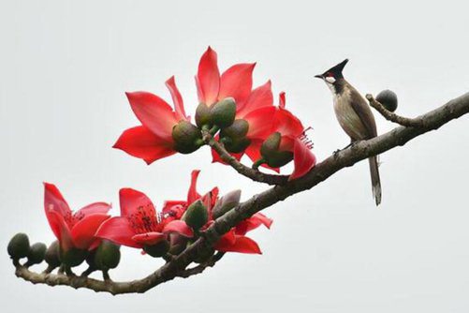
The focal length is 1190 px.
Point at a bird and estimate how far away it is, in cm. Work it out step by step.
Pixel: (354, 117)
Endpoints: (333, 67), (380, 201)
Apparent span = √((380 - 333)² + (201 - 67)²) = 142 px
True span ≈ 18.5 cm
Depth = focal length · true span / apparent span = 1190 · 18.5 / 142 = 155.0 cm
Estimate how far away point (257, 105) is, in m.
0.93
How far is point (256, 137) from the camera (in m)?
0.93
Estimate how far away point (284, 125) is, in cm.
89.6
